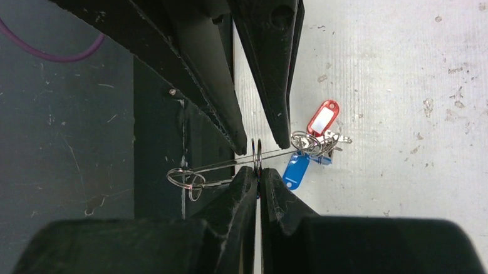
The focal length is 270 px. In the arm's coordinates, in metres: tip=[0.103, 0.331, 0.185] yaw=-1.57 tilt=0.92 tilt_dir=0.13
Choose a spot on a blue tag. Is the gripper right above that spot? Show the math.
Blue tag: at (299, 161)
Where the gripper would land: (285, 158)
Error right in the image ≈ 0.017 m
Error up in the image ≈ -0.003 m
Image right, in the arm's axes = (cos(yaw), sin(yaw)) = (cos(-1.57), sin(-1.57)) = (0.001, -1.000)
Image up, in the arm's axes = (-sin(yaw), cos(yaw)) = (1.000, 0.001)
Move = error right * image right + error up * image up = 0.017 * (0.001, -1.000) + (-0.003) * (1.000, 0.001) = (-0.003, -0.017) m
Target = tip + move = (0.103, 0.331) + (-0.003, -0.017) = (0.100, 0.314) m
Distance to move = sqrt((-0.003)^2 + (-0.017)^2) = 0.017 m
Lined up (within 0.02 m)? 0.017 < 0.02, so yes
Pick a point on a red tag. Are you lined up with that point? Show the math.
Red tag: at (323, 118)
Where the gripper would land: (285, 158)
Error right in the image ≈ 0.045 m
Error up in the image ≈ 0.048 m
Image right, in the arm's axes = (cos(yaw), sin(yaw)) = (cos(-1.57), sin(-1.57)) = (0.001, -1.000)
Image up, in the arm's axes = (-sin(yaw), cos(yaw)) = (1.000, 0.001)
Move = error right * image right + error up * image up = 0.045 * (0.001, -1.000) + 0.048 * (1.000, 0.001) = (0.048, -0.045) m
Target = tip + move = (0.103, 0.331) + (0.048, -0.045) = (0.151, 0.286) m
Distance to move = sqrt(0.048^2 + (-0.045)^2) = 0.066 m
Lined up (within 0.02 m)? 0.066 >= 0.02, so no
